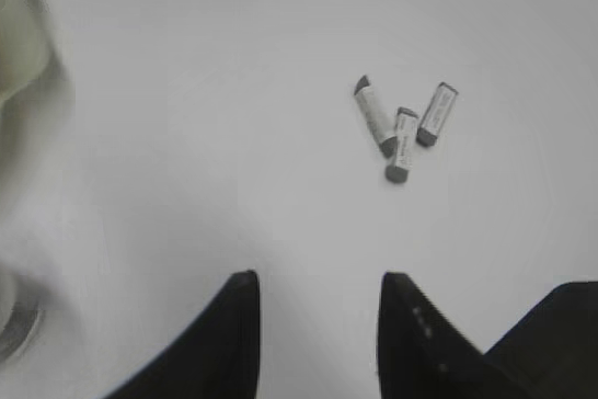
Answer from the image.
If you read the photo like a line of English text, does the eraser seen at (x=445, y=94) come before or after the middle? Answer: After
If the hand sits mid-frame, which side of it, left or right, has more room to spare because of the eraser? Answer: Left
